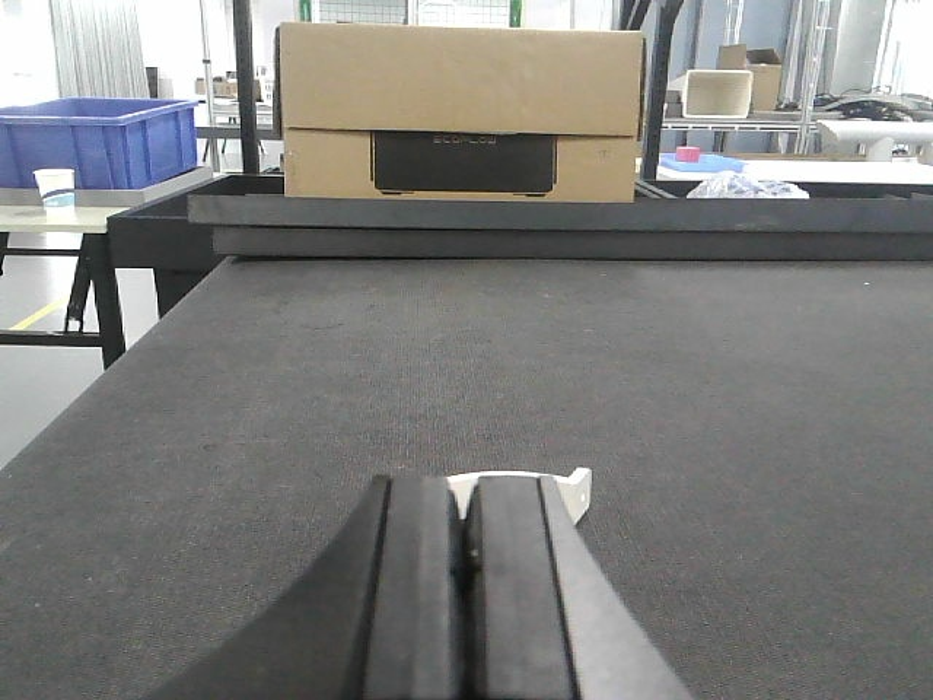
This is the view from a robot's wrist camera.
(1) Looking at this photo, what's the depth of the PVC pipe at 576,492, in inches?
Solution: 15.6 inches
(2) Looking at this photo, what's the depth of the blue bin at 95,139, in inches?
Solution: 54.7 inches
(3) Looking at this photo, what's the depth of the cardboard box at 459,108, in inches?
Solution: 35.5 inches
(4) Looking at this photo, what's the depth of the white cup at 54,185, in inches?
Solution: 52.0 inches
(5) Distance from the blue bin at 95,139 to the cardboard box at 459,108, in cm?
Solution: 84.6 centimeters
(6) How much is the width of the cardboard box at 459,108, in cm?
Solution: 20.5 centimeters
